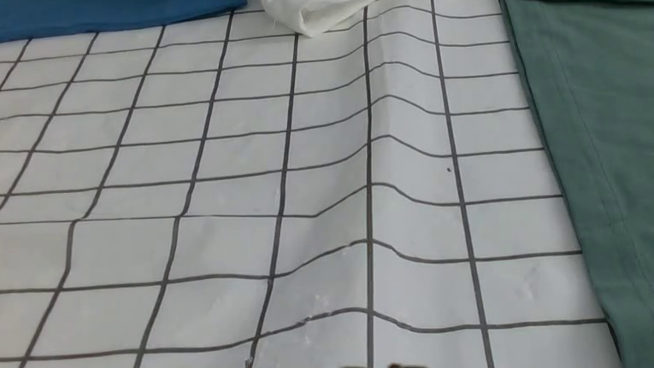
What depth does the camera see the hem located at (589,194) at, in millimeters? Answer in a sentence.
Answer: The hem located at (589,194) has a depth from the camera of 349 mm.
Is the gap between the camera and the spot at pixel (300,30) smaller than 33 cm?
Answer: Nope.
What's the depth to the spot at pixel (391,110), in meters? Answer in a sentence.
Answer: The spot at pixel (391,110) has a depth from the camera of 0.404 m.
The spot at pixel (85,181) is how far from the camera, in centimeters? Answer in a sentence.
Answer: Along the camera's viewing axis, the spot at pixel (85,181) is 41.1 cm out.
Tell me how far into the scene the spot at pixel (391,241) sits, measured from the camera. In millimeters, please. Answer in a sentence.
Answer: The estimated depth of the spot at pixel (391,241) from the camera is 326 mm.
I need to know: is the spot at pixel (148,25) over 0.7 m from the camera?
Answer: Nope.
